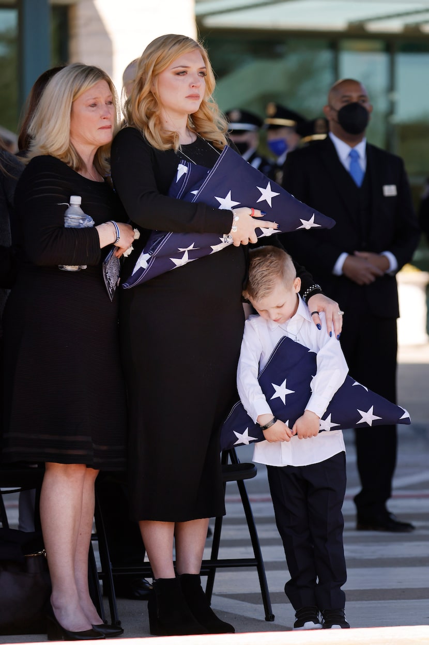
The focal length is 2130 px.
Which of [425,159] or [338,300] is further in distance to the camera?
[425,159]

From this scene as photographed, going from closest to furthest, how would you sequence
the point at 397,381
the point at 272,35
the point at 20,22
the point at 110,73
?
the point at 20,22 → the point at 110,73 → the point at 397,381 → the point at 272,35

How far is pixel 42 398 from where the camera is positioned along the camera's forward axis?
6883mm

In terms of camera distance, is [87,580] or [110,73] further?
[110,73]

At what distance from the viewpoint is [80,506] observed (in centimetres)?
706

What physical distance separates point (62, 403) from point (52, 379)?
0.09m

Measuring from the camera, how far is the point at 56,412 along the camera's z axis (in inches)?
271

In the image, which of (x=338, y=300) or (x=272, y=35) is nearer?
(x=338, y=300)

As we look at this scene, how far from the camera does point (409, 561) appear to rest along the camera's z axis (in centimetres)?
966

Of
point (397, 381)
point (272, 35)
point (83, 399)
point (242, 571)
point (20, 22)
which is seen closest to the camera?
point (83, 399)

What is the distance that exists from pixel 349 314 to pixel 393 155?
1.10 metres

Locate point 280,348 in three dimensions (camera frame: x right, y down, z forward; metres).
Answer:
(0.22, 0.09, 7.23)

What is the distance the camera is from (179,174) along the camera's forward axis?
7.10 metres

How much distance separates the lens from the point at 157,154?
283 inches

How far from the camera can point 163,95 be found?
285 inches

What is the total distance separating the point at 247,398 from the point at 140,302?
1.56ft

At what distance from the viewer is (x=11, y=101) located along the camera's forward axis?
2586 cm

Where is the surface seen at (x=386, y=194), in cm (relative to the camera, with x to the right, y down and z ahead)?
(90, -67, 1113)

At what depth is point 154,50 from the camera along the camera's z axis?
7250mm

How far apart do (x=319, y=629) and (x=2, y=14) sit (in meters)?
20.3

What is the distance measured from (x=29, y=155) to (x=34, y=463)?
1.28 metres

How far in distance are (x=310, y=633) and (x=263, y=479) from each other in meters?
8.71

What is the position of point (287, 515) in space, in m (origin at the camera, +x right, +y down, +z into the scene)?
(0.25, 0.66, 7.28)
